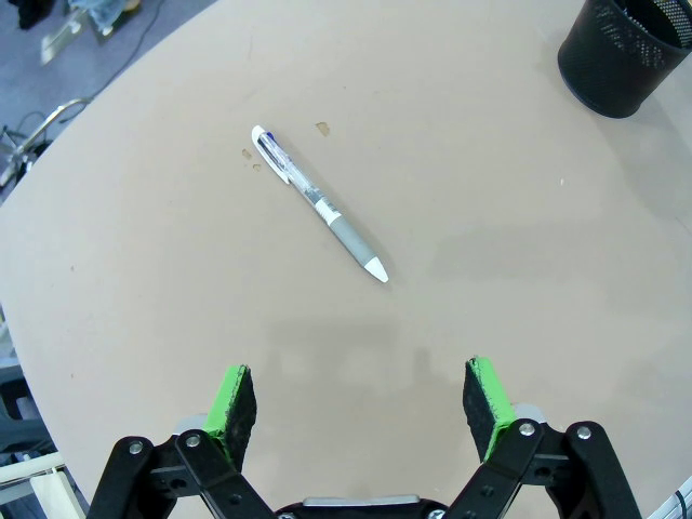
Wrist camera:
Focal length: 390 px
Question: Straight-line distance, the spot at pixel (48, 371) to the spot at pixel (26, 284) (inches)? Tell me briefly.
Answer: approx 3.4 inches

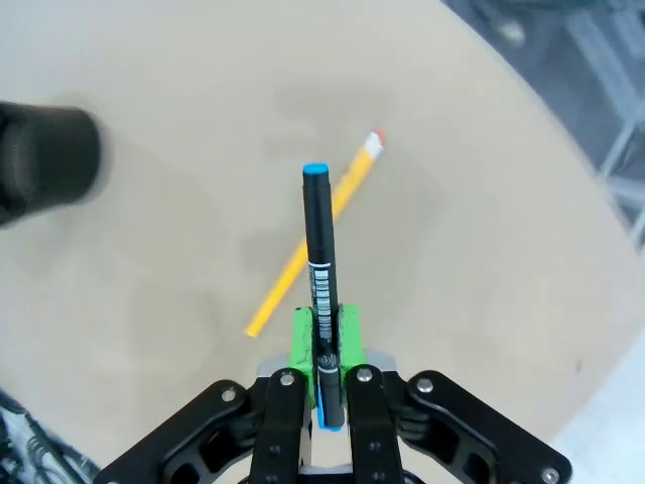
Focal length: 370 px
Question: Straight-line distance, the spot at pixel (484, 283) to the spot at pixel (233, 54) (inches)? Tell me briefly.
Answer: approx 10.8 inches

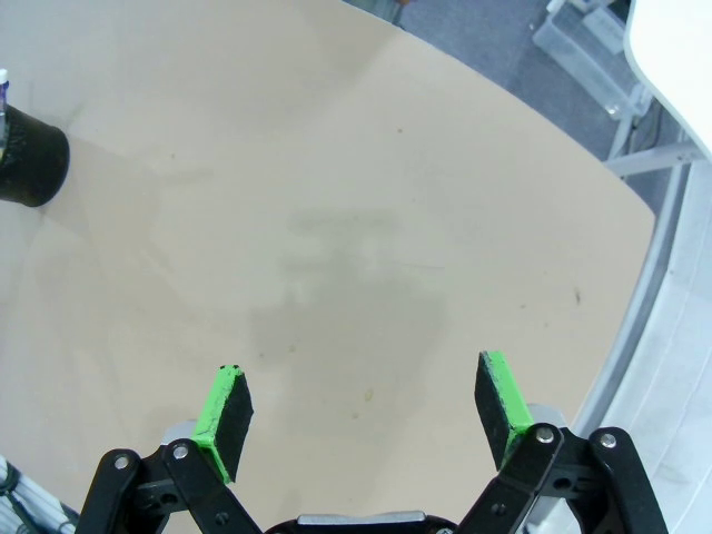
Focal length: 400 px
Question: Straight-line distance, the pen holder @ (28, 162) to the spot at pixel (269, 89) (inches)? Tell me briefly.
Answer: approx 8.5 inches

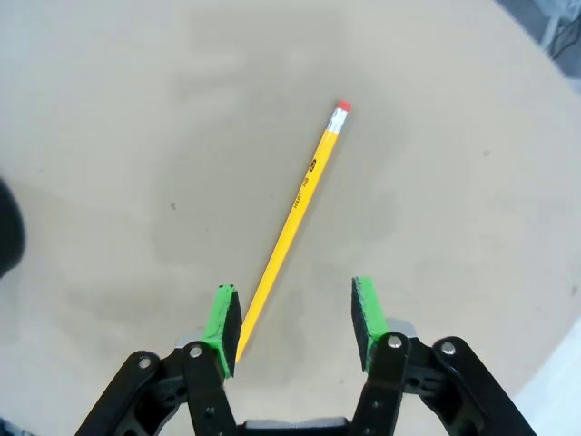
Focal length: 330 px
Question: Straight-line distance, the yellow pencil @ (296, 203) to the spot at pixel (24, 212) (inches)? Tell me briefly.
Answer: approx 6.9 inches

